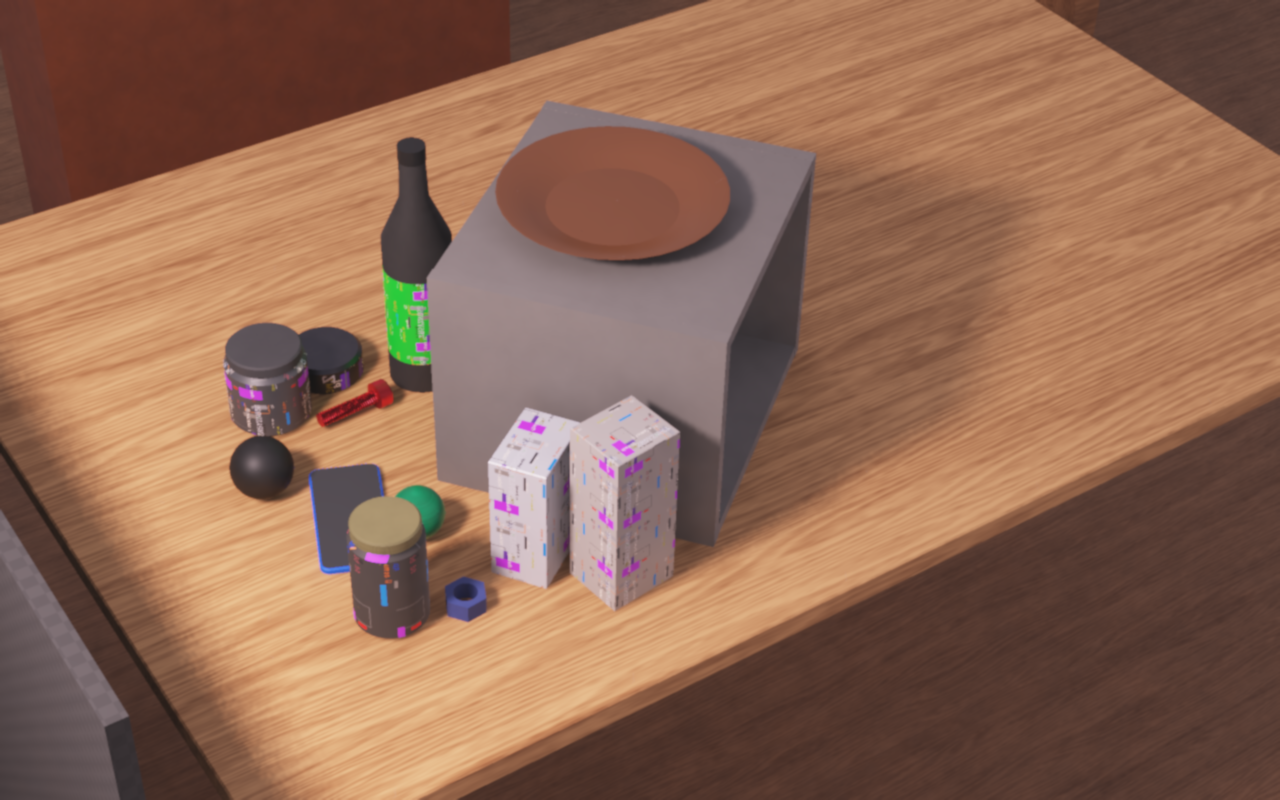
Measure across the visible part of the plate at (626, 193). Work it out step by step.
Physical size ≈ 23.7 cm
Endpoints: (495, 193), (729, 193)
Size in pixels = 729 - 495 = 234 px
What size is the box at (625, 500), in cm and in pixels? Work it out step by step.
Physical size ≈ 21.2 cm
Endpoints: (625, 399), (625, 605)
Size in pixels = 605 - 399 = 206 px
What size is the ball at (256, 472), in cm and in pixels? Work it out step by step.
Physical size ≈ 6.4 cm
Endpoints: (239, 490), (283, 445)
Size in pixels = √((283 - 239)² + (490 - 445)²) = 63 px
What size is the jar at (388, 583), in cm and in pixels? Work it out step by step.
Physical size ≈ 14.0 cm
Endpoints: (384, 496), (392, 637)
Size in pixels = √((392 - 384)² + (637 - 496)²) = 141 px
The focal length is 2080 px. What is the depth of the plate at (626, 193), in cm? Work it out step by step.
Depth = focal length · physical size / size in pixels = 2080 · 23.7 / 234 = 210.7 cm
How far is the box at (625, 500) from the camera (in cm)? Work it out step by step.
Depth = focal length · physical size / size in pixels = 2080 · 21.2 / 206 = 214.1 cm
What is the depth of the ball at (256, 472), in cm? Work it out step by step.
Depth = focal length · physical size / size in pixels = 2080 · 6.4 / 63 = 211.3 cm
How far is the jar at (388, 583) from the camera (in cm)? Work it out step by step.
Depth = focal length · physical size / size in pixels = 2080 · 14.0 / 141 = 206.5 cm
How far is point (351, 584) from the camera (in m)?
1.999
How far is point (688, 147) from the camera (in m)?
2.169
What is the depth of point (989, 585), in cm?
326.0
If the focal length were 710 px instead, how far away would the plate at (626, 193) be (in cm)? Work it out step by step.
Depth = focal length · physical size / size in pixels = 710 · 23.7 / 234 = 71.9 cm
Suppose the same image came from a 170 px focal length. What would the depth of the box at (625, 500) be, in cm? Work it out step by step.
Depth = focal length · physical size / size in pixels = 170 · 21.2 / 206 = 17.5 cm
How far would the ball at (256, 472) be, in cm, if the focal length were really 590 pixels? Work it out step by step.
Depth = focal length · physical size / size in pixels = 590 · 6.4 / 63 = 59.9 cm
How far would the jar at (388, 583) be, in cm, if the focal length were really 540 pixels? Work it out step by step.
Depth = focal length · physical size / size in pixels = 540 · 14.0 / 141 = 53.6 cm
